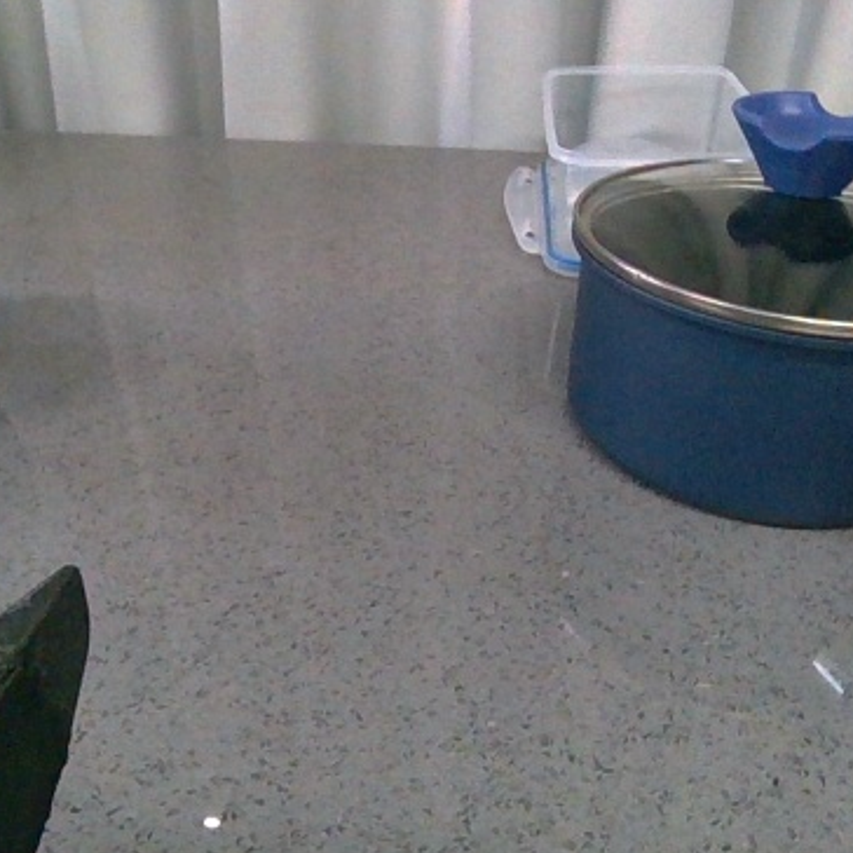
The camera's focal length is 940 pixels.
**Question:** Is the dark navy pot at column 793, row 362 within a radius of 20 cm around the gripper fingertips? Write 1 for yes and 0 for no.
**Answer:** 0

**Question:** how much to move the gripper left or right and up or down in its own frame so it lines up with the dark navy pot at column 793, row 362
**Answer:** 12.9 cm right and 8.0 cm down

